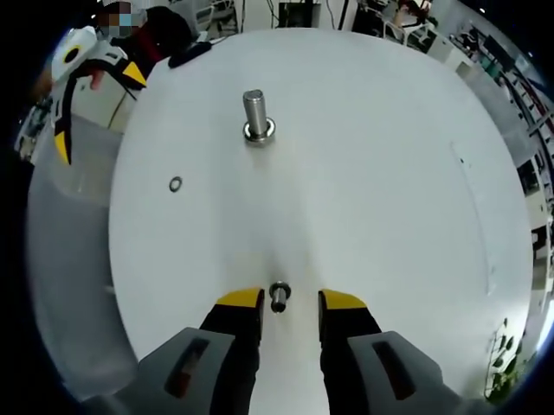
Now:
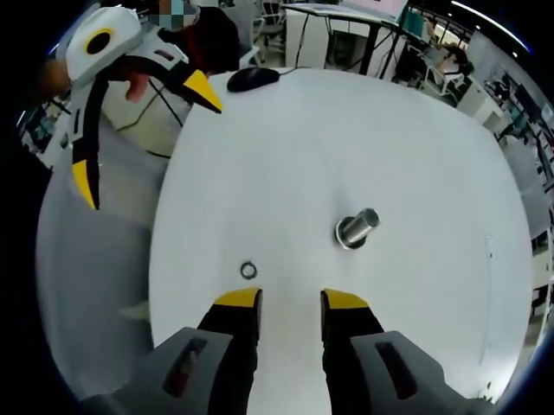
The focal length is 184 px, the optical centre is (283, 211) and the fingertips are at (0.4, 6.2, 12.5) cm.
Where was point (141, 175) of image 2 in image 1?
[109, 154]
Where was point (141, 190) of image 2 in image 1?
[107, 169]
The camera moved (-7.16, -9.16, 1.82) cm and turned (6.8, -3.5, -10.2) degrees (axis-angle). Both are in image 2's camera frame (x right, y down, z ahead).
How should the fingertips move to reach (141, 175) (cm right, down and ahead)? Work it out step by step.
Same point in image 1: (109, 154)
Lens distortion: too large to triangulate
Estimated depth ≈ 20.8 cm
Right of the camera ≈ -21.0 cm
Down from the camera ≈ -5.4 cm
Offset = (right, down, depth) − fingertips = (-21.0, -5.4, 20.8) − (0.4, 6.2, 12.5) = (-21.4, -11.6, 8.3) cm
Is that point where the fingertips would close? no
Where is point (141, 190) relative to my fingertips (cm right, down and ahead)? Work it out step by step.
Same point in image 1: (107, 169)
Lens distortion: too large to triangulate
Estimated depth ≈ 21.0 cm
Right of the camera ≈ -20.9 cm
Down from the camera ≈ -3.1 cm
Offset = (right, down, depth) − fingertips = (-20.9, -3.1, 21.0) − (0.4, 6.2, 12.5) = (-21.3, -9.3, 8.5) cm
Is that point where the fingertips would close? no
